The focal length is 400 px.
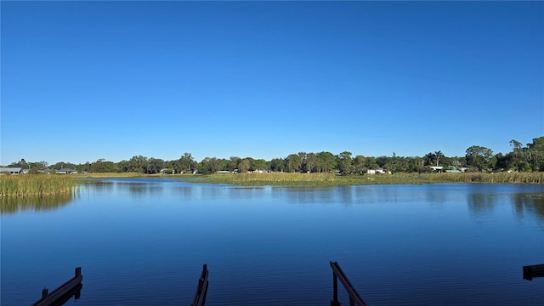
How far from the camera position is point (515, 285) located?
9227 mm

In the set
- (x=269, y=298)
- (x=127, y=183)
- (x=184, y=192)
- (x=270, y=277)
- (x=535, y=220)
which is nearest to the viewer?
(x=269, y=298)

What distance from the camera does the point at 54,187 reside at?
117 ft

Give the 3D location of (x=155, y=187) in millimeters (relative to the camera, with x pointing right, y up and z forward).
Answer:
(-15876, -4676, 54156)

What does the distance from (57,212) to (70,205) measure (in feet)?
14.5

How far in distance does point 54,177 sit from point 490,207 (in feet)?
117

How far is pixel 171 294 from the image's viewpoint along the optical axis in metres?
8.73

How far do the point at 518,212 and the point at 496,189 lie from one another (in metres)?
23.2

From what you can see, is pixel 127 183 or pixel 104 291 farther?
pixel 127 183

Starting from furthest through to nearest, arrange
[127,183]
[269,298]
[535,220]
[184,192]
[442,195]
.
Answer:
[127,183], [184,192], [442,195], [535,220], [269,298]

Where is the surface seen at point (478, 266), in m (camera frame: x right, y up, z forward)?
(5.63, -3.09, 10.84)

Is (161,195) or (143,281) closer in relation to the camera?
(143,281)

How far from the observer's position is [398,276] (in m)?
9.87

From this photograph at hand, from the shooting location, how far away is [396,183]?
59.3 meters

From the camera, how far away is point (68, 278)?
1030 centimetres

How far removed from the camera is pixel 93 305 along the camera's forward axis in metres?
8.23

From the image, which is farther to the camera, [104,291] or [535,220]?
[535,220]

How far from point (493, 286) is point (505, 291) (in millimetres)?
423

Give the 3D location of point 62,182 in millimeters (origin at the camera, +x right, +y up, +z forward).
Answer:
(-19281, -2699, 36688)

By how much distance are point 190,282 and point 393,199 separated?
81.4ft

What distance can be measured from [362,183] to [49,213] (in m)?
45.1

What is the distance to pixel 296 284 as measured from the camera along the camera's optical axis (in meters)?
9.34

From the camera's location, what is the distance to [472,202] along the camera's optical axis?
92.9ft
